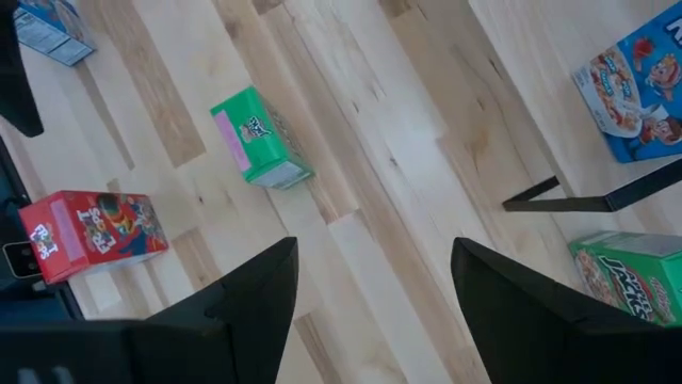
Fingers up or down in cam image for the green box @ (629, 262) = down
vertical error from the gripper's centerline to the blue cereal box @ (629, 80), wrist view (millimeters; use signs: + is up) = 48
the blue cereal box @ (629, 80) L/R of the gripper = right
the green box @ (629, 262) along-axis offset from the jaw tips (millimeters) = 159
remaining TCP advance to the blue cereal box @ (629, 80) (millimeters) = 116
